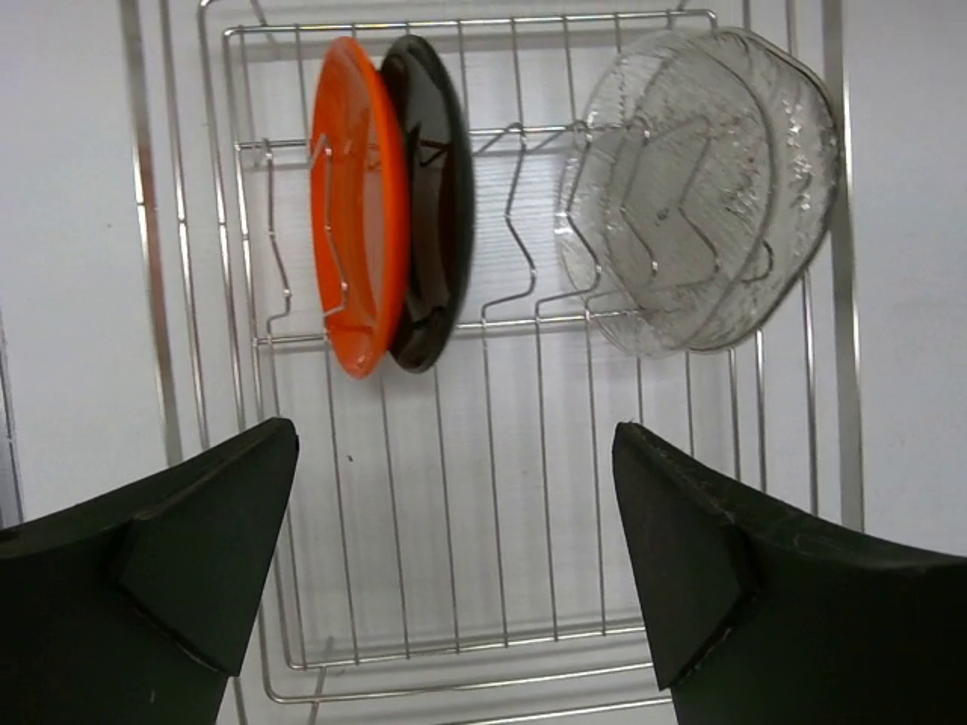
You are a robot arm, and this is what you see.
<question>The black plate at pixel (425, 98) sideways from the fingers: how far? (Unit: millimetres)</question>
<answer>14 mm left.</answer>
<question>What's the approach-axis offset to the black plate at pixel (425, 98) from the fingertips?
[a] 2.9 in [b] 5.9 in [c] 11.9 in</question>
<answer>[b]</answer>
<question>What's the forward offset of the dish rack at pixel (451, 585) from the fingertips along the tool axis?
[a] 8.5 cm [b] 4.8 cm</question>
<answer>[b]</answer>
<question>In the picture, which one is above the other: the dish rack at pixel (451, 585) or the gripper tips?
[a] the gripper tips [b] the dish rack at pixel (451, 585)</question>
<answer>[a]</answer>
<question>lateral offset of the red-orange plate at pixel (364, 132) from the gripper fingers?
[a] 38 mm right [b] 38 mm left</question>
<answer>[b]</answer>
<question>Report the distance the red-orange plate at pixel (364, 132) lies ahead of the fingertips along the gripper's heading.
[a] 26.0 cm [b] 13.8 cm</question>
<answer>[b]</answer>
